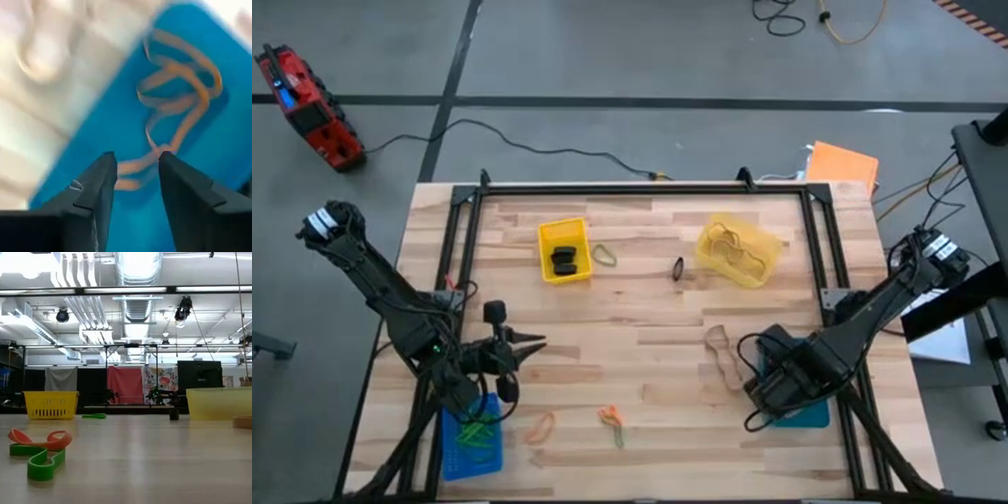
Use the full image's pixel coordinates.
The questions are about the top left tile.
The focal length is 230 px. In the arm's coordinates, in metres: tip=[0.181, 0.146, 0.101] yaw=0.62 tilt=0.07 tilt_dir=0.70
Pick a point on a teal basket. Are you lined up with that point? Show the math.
Teal basket: pixel (232, 133)
Spot straight below the gripper: (123, 102)
Gap right in the picture ≈ 0.110 m
Gap up in the picture ≈ -0.032 m
Picture right, in the arm's axes = (cos(yaw), sin(yaw)) = (cos(0.62), sin(0.62)) = (0.814, 0.581)
Picture up, in the arm's axes = (-sin(yaw), cos(yaw)) = (-0.581, 0.814)
Move = gap right × picture right + gap up × picture up = 0.110 × (0.814, 0.581) + (-0.032) × (-0.581, 0.814) = (0.108, 0.038) m
Target = tip + move = (0.181, 0.146) + (0.108, 0.038) = (0.289, 0.184) m
Length of the move = √(0.108² + 0.038²) = 0.114 m
Lined up (within 0.02 m)? 0.114 ≥ 0.02, so no
